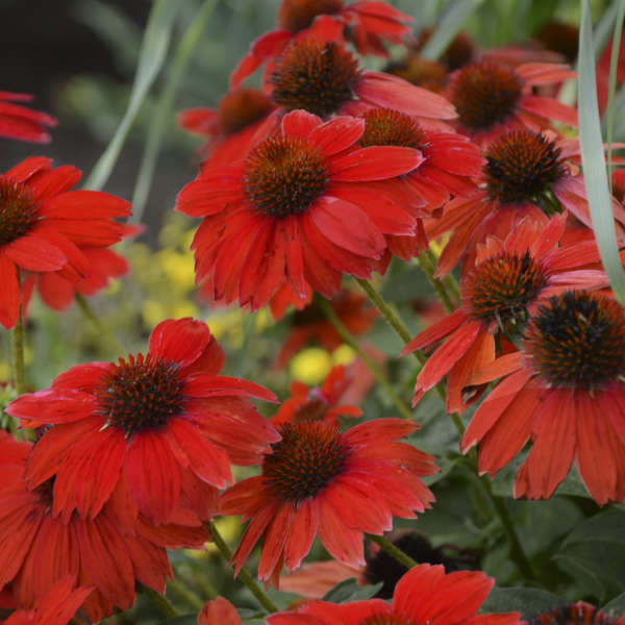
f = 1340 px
(1) Taking the surface at <295, 182> as the closer one, how much farther is the flower stem at <365, 358>? Measure in millimeters. No need to be exact.
Solution: 138 millimeters.
(2) Taking the surface at <622, 382> as the closer one, how much farther is the surface at <213, 229>? Measure in millimeters. No need to be exact.
Solution: 62 millimeters.
(3) Taking the red coneflower at <146, 426> as the closer one, how much farther is the flower disc florets at <314, 77>? Measure in millimeters. No need to be exact.
Solution: 95 millimeters.
(4) So how far away from us is the surface at <333, 151> in this picture? Measure in millimeters. No need to be exact.
Solution: 429 millimeters.
(5) What's the spatial distance between the red coneflower at <146, 426> and the flower stem at <365, 358>? Measure in millimeters. No need to be exact.
Solution: 180 millimeters.
